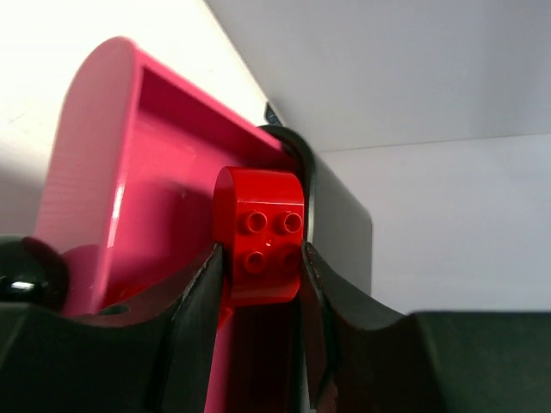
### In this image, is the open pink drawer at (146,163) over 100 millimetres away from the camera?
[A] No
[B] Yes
B

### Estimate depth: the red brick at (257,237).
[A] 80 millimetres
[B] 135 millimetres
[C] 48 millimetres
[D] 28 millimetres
B

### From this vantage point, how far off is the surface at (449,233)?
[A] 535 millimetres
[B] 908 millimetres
A

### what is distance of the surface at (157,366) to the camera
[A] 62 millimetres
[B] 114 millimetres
A

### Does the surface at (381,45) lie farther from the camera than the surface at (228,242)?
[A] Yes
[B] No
A

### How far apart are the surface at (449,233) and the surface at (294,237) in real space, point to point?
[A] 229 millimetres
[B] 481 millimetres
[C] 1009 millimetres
B

